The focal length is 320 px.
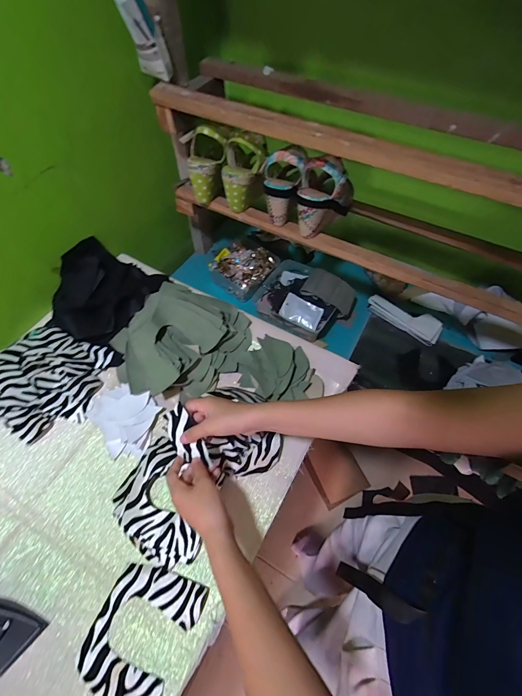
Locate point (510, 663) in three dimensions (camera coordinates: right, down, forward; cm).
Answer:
(21.7, 27.5, 27.7)

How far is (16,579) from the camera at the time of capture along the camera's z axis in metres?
0.445

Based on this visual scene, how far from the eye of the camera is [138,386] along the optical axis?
1.870 feet

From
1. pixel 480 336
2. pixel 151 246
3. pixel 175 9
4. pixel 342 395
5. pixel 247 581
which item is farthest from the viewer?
pixel 151 246

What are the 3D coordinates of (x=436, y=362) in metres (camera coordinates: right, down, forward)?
(0.436, 0.037, 0.790)

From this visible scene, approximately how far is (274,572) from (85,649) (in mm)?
800

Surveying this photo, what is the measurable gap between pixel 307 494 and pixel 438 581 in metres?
0.913

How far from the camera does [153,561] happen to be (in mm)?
458

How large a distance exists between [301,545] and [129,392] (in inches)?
34.80

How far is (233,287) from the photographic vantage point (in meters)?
0.857

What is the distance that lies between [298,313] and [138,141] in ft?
1.787

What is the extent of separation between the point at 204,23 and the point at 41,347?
2.563ft

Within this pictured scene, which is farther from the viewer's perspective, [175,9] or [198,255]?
[198,255]

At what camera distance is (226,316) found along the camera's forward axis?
64.0 cm

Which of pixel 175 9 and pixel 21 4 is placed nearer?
pixel 21 4

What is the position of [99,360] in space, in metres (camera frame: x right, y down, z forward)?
(-0.314, 0.024, 0.621)

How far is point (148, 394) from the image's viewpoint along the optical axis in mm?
577

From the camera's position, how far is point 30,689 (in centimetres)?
39.2

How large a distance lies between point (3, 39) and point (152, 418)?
2.140ft

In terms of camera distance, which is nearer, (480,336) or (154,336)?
(154,336)

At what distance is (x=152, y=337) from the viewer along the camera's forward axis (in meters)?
0.585

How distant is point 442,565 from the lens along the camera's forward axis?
348 mm

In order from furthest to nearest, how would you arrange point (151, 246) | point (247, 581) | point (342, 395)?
point (151, 246)
point (342, 395)
point (247, 581)
